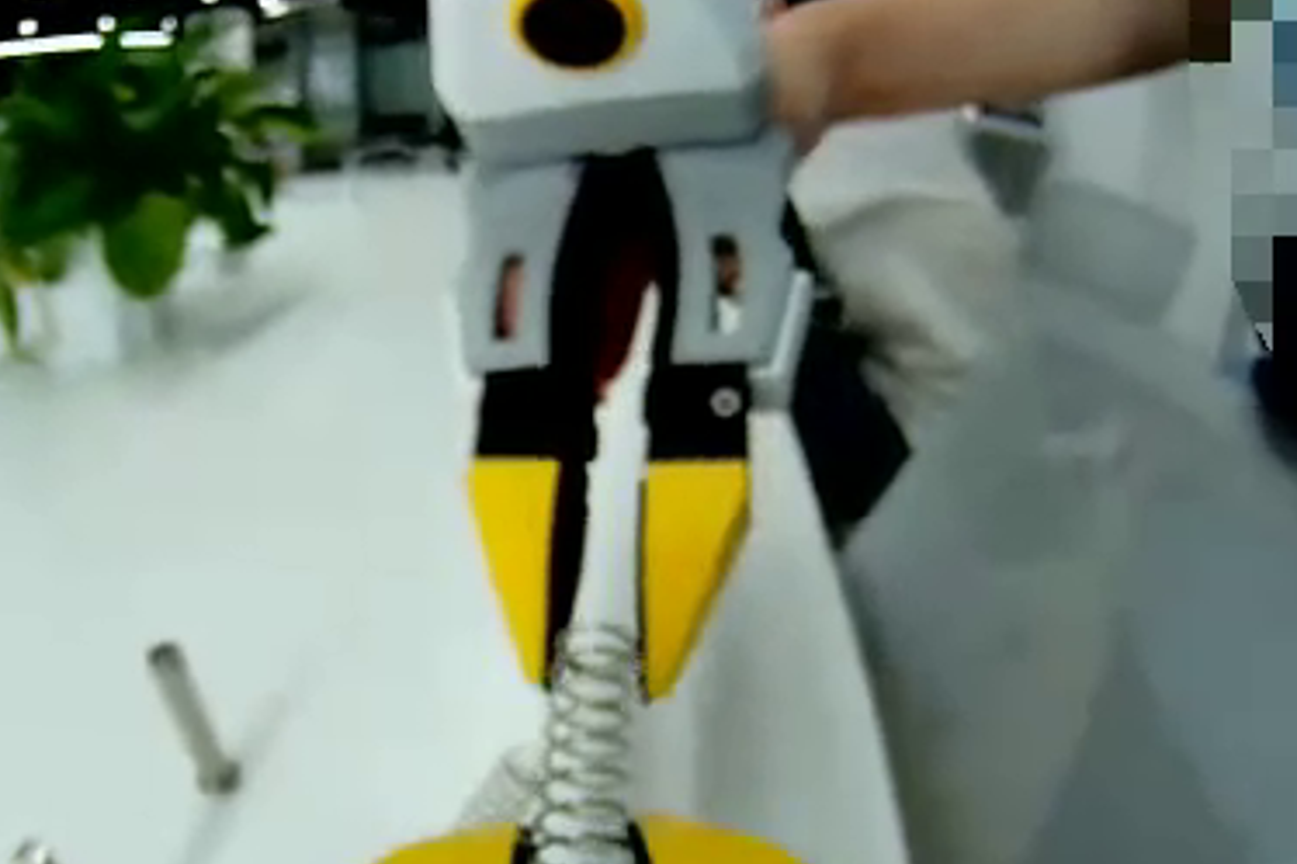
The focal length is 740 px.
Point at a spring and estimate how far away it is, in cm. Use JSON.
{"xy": [580, 834], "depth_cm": 11.0}
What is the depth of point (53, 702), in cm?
23.2
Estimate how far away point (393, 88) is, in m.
4.80
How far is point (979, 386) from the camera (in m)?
0.28
